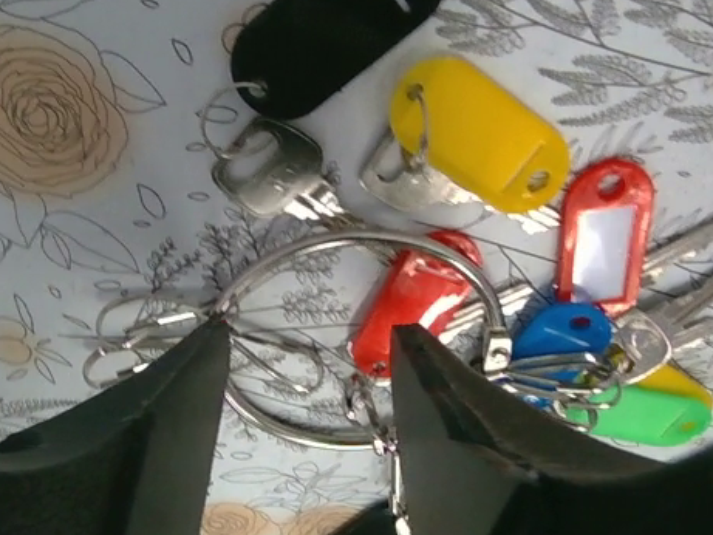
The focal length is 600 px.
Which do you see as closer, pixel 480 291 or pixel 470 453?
pixel 470 453

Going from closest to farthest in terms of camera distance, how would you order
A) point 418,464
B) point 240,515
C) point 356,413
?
point 418,464 < point 356,413 < point 240,515

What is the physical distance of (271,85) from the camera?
12.3cm

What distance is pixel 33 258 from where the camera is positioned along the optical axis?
146 millimetres

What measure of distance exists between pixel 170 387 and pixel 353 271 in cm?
7.2

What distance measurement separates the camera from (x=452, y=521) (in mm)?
93

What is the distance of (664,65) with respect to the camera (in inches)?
5.29

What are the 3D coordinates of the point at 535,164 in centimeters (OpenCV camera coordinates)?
(4.2, -2.4, 14.2)

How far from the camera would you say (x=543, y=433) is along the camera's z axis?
8.1 cm

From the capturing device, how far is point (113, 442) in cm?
7.2

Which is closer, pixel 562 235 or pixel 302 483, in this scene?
pixel 562 235

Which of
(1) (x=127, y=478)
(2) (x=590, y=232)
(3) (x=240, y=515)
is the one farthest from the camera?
(3) (x=240, y=515)

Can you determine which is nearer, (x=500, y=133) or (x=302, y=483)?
(x=500, y=133)

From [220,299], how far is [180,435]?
0.06 meters

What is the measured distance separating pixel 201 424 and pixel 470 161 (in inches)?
3.23

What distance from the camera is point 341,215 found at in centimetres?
14.7

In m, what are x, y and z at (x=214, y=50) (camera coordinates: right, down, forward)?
(-0.029, -0.045, 0.122)

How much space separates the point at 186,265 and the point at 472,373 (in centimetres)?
8.1

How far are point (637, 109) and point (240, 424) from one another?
142mm

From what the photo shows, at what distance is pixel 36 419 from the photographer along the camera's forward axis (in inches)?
7.06

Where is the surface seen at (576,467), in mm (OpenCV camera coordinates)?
(23, 21, 65)

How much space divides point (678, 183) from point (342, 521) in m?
0.16

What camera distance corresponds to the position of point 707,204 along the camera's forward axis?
158 millimetres
